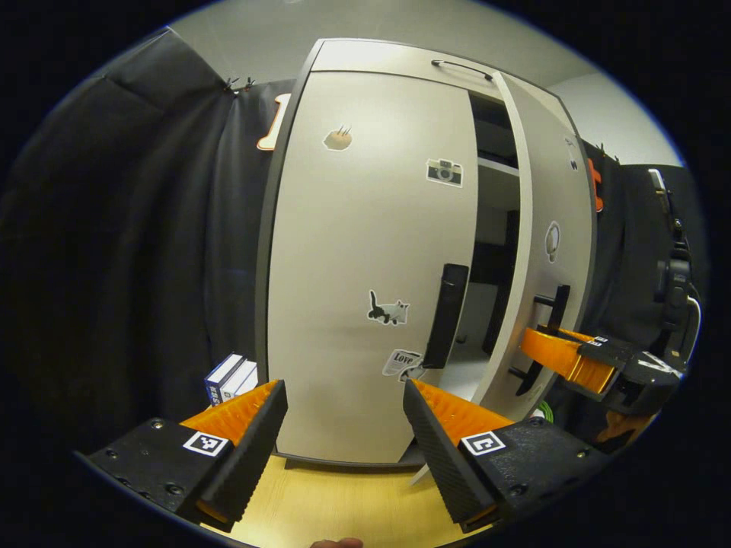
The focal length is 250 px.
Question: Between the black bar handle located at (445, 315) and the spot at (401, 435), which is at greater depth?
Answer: the spot at (401, 435)

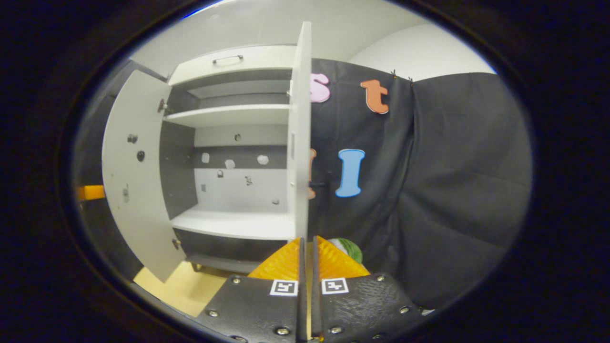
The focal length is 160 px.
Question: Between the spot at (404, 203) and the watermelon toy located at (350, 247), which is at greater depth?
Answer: the spot at (404, 203)

